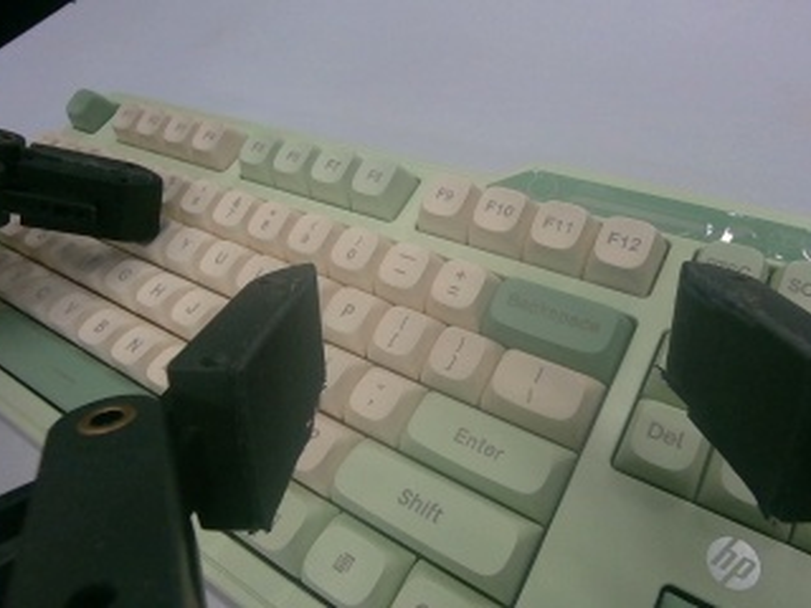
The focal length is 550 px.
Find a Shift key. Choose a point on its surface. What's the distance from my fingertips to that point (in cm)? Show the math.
Where the fingertips would meet: pixel (501, 346), depth: about 11.2 cm
Shift key: pixel (419, 507), depth: about 12.4 cm
Ahead = object depth - fingertip depth = 12.4 - 11.2 = 1.2 cm
Right of the fingertips: about -1.7 cm
Down from the fingertips: about 3.8 cm
Distance = sqrt(ahead^2 + right^2 + down^2) = sqrt(1.2^2 + (-1.7)^2 + 3.8^2) = 4.3 cm
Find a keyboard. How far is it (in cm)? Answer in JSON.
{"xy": [513, 480], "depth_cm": 12.3}
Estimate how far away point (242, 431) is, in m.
0.07
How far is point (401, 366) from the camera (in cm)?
14.8
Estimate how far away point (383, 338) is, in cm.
15.2
